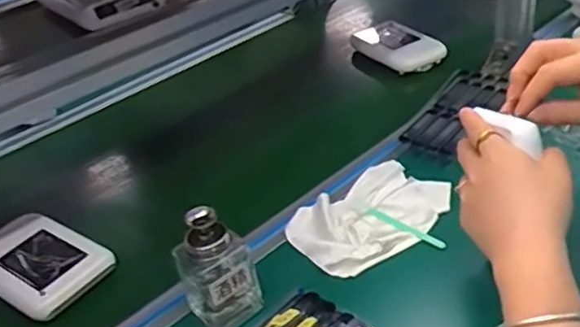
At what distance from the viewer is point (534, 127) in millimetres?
472

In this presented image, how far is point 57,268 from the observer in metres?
0.61

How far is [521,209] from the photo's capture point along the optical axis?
1.423 feet

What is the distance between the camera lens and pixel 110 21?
1.955ft

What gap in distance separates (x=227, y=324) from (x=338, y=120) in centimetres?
47.7

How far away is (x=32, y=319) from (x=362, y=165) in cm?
37.9

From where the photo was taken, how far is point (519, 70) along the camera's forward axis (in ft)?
1.59

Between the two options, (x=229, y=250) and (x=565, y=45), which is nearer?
(x=565, y=45)

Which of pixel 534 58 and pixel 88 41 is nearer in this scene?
pixel 534 58

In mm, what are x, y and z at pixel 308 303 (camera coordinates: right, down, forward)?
(17, 125, 561)

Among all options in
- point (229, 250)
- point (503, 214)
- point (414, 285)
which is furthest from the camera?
point (414, 285)

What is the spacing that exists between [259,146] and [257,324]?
1.386ft

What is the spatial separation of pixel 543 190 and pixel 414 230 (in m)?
0.20

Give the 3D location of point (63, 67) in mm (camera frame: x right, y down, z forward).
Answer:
(-195, -84, 549)

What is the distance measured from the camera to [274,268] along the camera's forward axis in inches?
24.45

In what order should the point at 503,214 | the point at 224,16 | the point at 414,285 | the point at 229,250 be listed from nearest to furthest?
the point at 503,214 < the point at 229,250 < the point at 414,285 < the point at 224,16

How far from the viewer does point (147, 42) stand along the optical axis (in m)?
0.60

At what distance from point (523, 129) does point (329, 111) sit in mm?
513

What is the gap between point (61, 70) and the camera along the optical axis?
21.60 inches

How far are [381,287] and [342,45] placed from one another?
1.736 feet

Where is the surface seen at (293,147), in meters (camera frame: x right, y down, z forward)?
(0.006, -0.025, 0.965)

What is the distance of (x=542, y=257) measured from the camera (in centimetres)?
42.2

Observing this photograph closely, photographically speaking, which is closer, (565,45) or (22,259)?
(565,45)
